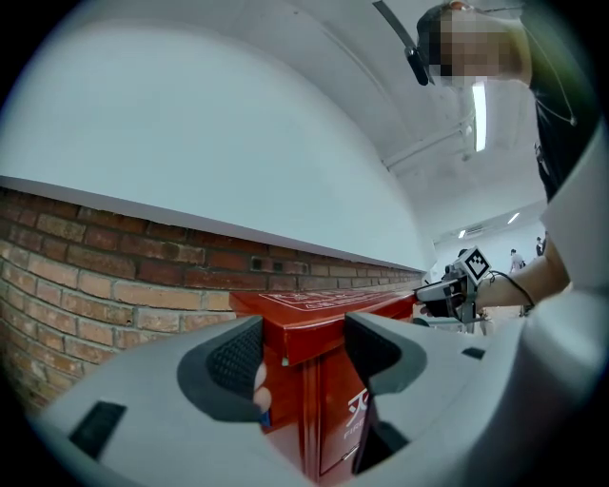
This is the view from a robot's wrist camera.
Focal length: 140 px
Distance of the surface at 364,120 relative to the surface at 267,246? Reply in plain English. Somewhere around 1.96 m.
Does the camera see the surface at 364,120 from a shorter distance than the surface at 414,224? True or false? true
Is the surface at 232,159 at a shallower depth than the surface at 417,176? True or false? true
